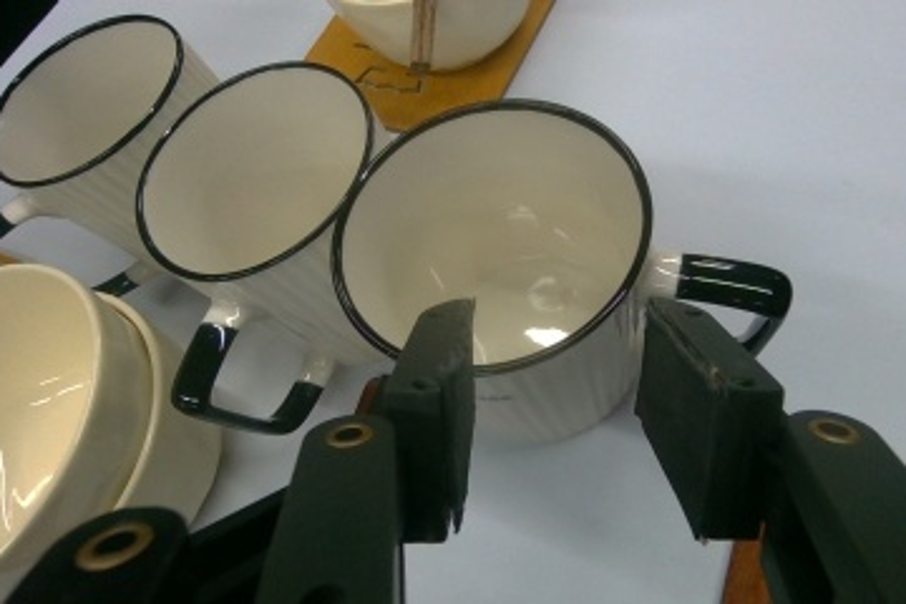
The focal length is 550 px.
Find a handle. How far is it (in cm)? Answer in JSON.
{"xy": [723, 283], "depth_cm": 14.2}
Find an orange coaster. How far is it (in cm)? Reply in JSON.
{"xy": [408, 96], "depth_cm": 30.7}
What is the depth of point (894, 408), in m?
0.196
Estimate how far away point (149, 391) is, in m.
0.187
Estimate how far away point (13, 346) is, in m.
0.216
